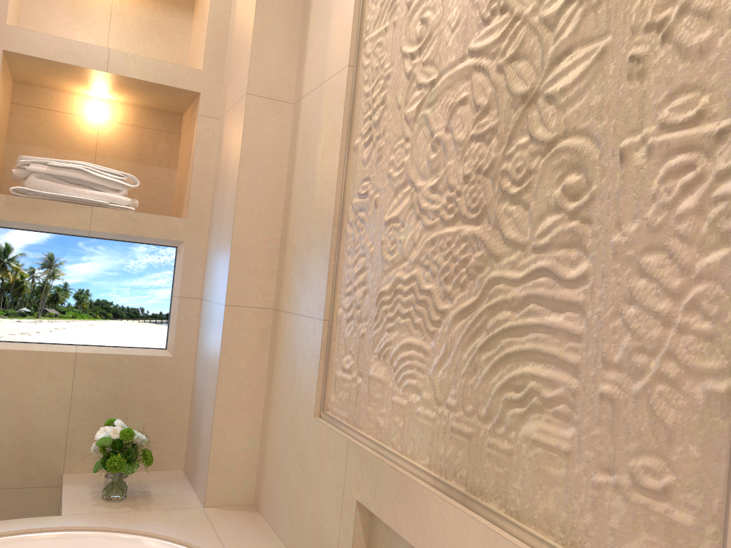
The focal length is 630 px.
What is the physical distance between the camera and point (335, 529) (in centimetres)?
138

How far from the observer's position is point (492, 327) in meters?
0.99

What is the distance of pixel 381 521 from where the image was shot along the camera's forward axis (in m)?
1.28

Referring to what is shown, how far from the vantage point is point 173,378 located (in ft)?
7.18

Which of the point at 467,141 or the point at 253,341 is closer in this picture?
the point at 467,141

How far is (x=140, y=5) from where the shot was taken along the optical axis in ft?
8.13

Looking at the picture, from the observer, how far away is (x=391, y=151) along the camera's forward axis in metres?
1.38

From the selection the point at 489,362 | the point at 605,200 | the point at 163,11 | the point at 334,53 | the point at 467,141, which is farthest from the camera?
the point at 163,11

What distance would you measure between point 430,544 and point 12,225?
1.65m

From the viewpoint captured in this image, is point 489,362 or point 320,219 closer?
point 489,362

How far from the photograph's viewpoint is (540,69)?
954 mm

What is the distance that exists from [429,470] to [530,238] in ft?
1.49

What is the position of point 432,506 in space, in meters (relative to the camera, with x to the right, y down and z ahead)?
(0.11, 0.38, 1.04)

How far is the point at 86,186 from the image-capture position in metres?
2.12

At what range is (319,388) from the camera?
1.56 meters

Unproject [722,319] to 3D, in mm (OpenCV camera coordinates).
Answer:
(364, 46, 646)

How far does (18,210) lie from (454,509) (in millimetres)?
1675

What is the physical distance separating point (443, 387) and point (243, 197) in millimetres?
1042

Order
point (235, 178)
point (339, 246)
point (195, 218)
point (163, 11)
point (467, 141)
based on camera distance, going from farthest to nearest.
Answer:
point (163, 11)
point (195, 218)
point (235, 178)
point (339, 246)
point (467, 141)

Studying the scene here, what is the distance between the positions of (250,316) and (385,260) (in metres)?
0.71

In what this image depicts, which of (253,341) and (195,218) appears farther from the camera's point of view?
(195,218)

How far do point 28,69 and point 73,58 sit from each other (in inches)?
8.6

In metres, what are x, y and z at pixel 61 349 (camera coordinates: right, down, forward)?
(-0.98, 0.25, 2.04)
